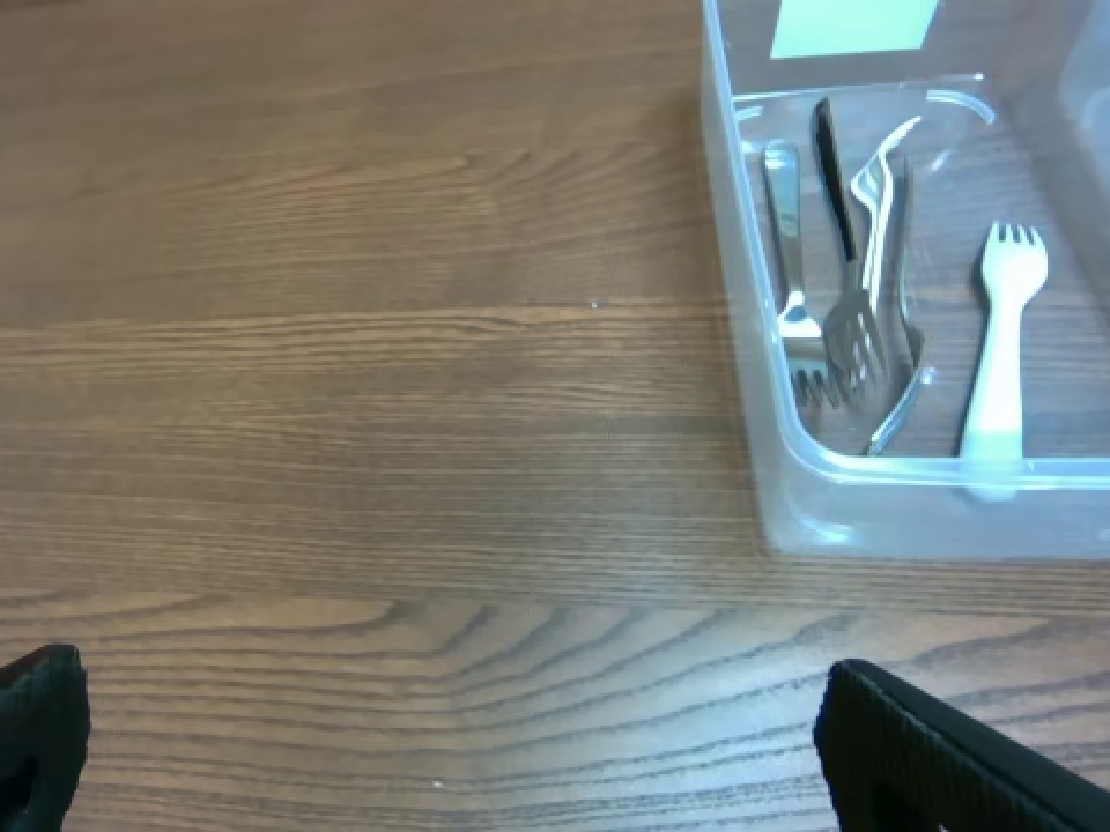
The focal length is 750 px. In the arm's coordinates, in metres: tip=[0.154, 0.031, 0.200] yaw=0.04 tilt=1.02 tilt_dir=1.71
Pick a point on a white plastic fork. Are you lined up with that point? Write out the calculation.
White plastic fork: at (1014, 269)
Spot straight below the gripper: (539, 812)
Gap right in the picture ≈ 0.234 m
Gap up in the picture ≈ 0.225 m
Picture right, in the arm's axes = (cos(yaw), sin(yaw)) = (cos(0.04), sin(0.04)) = (0.999, 0.040)
Picture up, in the arm's axes = (-sin(yaw), cos(yaw)) = (-0.040, 0.999)
Move = gap right × picture right + gap up × picture up = 0.234 × (0.999, 0.040) + 0.225 × (-0.040, 0.999) = (0.225, 0.234) m
New position = tip + move = (0.154, 0.031) + (0.225, 0.234) = (0.379, 0.265) m
Length of the move = √(0.225² + 0.234²) = 0.325 m
Lined up (within 0.02 m)? 0.325 ≥ 0.02, so no
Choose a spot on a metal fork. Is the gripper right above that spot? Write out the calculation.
Metal fork: at (803, 338)
Spot straight below the gripper: (539, 812)
Gap right in the picture ≈ 0.135 m
Gap up in the picture ≈ 0.200 m
Picture right, in the arm's axes = (cos(yaw), sin(yaw)) = (cos(0.04), sin(0.04)) = (0.999, 0.040)
Picture up, in the arm's axes = (-sin(yaw), cos(yaw)) = (-0.040, 0.999)
Move = gap right × picture right + gap up × picture up = 0.135 × (0.999, 0.040) + 0.200 × (-0.040, 0.999) = (0.127, 0.205) m
New position = tip + move = (0.154, 0.031) + (0.127, 0.205) = (0.281, 0.236) m
Length of the move = √(0.127² + 0.205²) = 0.241 m
Lined up (within 0.02 m)? 0.241 ≥ 0.02, so no
